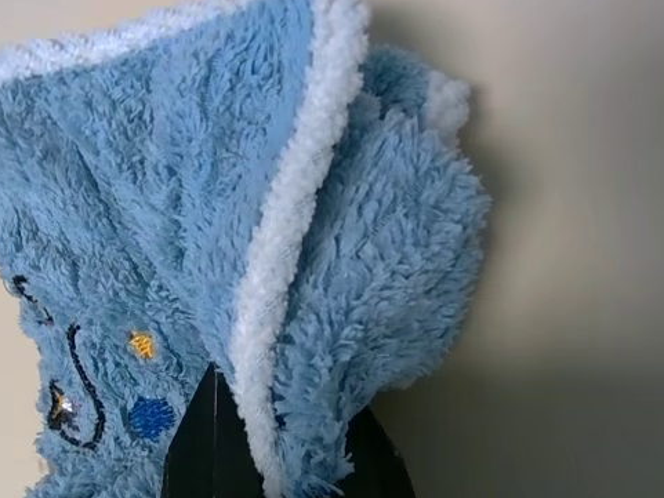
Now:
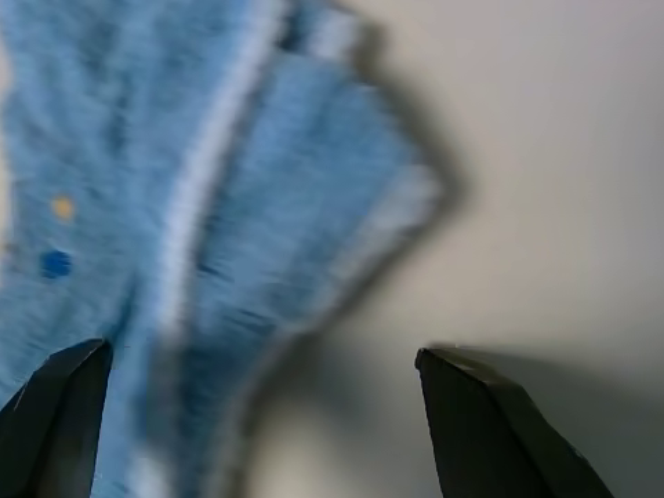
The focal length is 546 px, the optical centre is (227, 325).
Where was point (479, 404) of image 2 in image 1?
on the gripper
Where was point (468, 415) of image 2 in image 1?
on the gripper
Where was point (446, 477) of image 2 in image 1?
on the gripper
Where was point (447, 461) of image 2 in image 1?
on the gripper
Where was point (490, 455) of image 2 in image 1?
on the gripper
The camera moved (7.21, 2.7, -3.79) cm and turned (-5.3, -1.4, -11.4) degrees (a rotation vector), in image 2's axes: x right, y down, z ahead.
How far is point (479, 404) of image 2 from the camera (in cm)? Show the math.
Match in image 1: it moves with the camera, so can't triangulate
Depth ≈ 9.6 cm
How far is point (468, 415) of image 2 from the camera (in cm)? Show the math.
Match in image 1: it moves with the camera, so can't triangulate
Depth ≈ 9.9 cm
